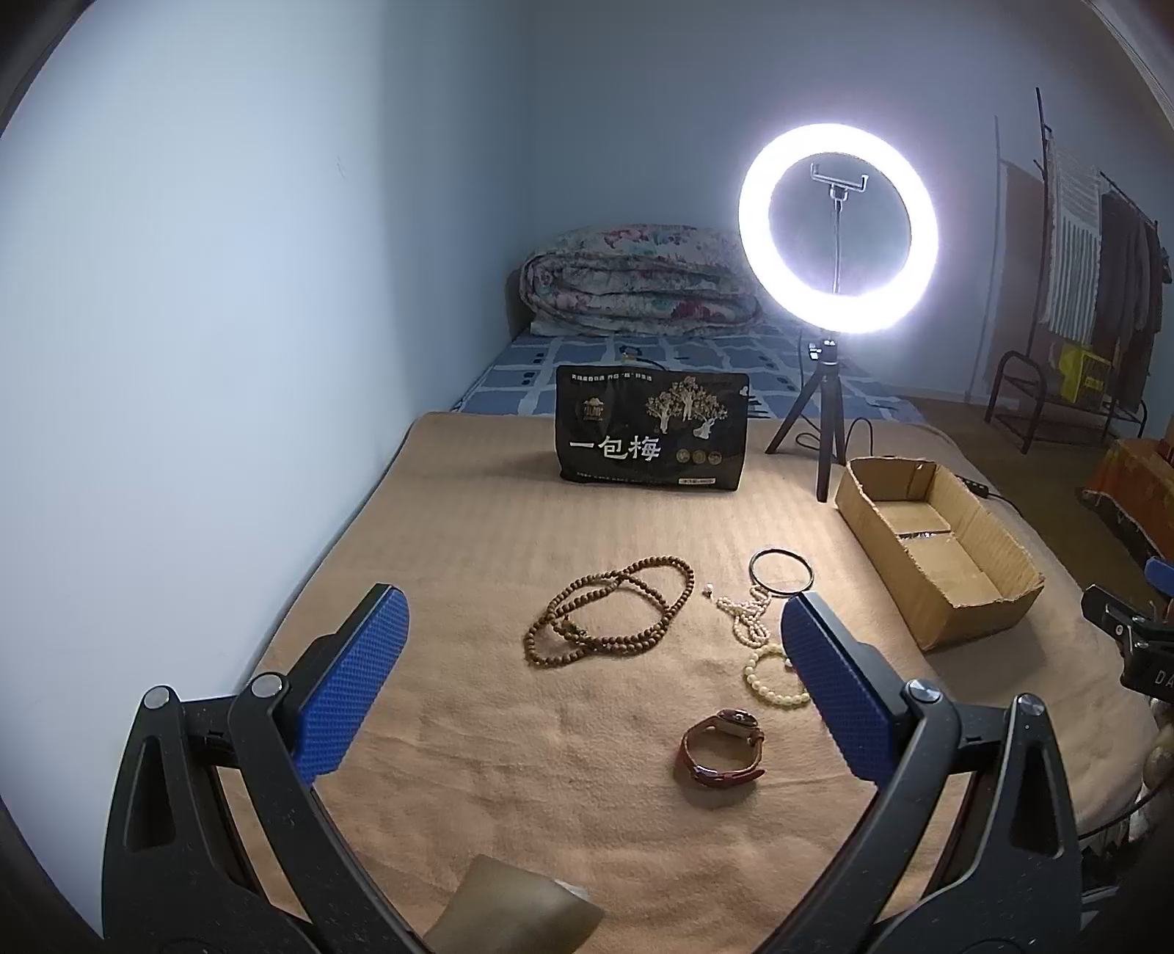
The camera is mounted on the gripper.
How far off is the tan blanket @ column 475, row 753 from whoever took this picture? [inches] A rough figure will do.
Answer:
The camera is 11 in from the tan blanket @ column 475, row 753.
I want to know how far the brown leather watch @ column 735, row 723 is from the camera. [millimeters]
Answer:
The camera is 269 mm from the brown leather watch @ column 735, row 723.
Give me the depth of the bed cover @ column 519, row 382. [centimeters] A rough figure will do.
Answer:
About 95 cm from the camera.
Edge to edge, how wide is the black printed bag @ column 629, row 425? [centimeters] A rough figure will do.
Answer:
Just about 14 cm.
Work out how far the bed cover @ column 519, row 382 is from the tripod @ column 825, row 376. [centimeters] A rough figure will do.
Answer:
Roughly 63 cm.
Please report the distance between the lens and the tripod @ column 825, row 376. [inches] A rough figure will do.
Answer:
20 in from the camera.
